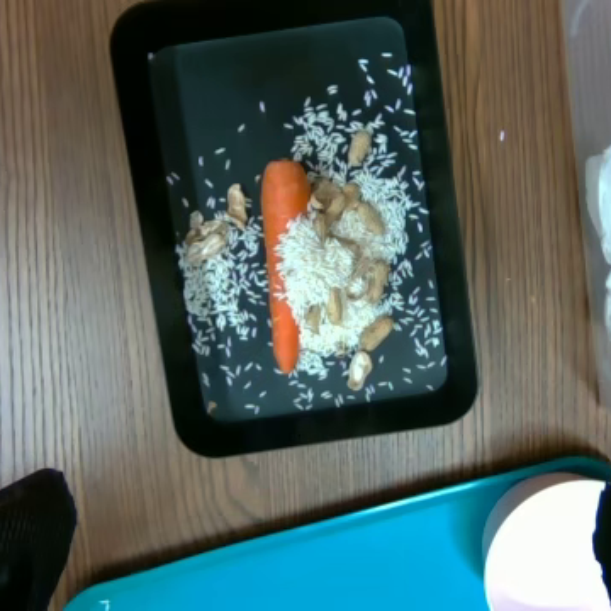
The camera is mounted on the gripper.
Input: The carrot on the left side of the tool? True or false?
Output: True
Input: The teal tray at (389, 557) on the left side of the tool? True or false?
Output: False
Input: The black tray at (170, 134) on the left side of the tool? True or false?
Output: True
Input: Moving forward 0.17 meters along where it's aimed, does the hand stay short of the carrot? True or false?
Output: True
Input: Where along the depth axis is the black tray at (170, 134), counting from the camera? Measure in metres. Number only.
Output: 0.353
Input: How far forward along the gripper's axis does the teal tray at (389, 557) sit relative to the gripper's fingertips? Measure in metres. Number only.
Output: 0.195
